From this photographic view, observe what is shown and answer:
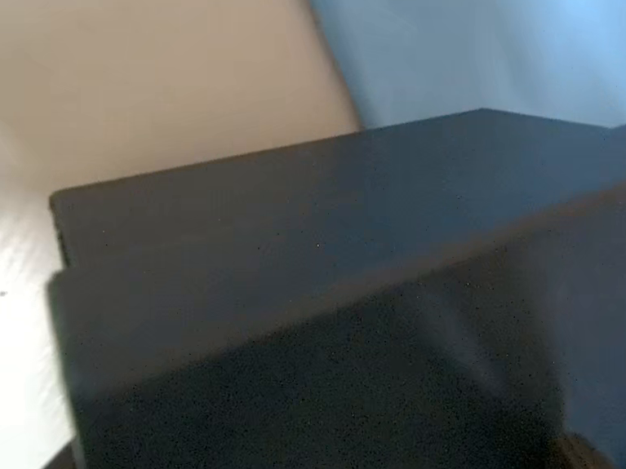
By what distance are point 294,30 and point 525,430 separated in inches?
4.35

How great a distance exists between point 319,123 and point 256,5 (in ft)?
0.13

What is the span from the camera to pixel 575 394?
106 mm

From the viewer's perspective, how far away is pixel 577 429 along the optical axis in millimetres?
109

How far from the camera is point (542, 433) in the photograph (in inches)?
4.05

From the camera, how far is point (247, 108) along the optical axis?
0.16 m

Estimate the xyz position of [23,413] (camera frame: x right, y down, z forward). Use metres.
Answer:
(-0.078, 0.044, 0.158)

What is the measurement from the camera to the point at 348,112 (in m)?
0.17

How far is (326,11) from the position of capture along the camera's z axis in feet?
0.50

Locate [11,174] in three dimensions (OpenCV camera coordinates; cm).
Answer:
(-7.1, -1.4, 13.1)

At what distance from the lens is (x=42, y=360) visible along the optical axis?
154 millimetres

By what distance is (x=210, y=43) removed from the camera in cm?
14.2

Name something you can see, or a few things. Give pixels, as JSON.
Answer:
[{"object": "box", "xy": [401, 303]}]

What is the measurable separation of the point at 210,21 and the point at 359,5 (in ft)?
0.15
